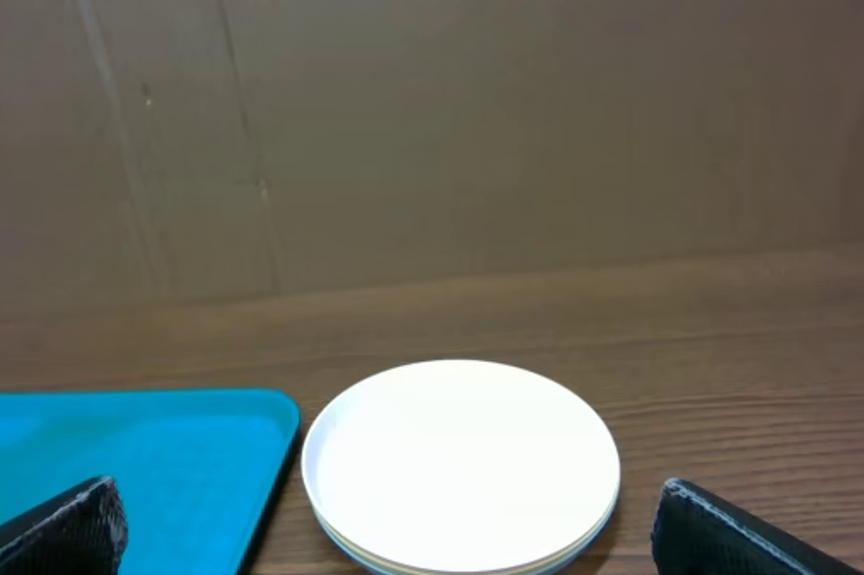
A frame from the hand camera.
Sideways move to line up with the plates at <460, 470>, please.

My estimate is 4.4 cm right.

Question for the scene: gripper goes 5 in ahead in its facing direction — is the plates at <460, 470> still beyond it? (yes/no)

Yes

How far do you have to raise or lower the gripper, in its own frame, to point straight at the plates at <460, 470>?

You'd move 16.2 cm down.

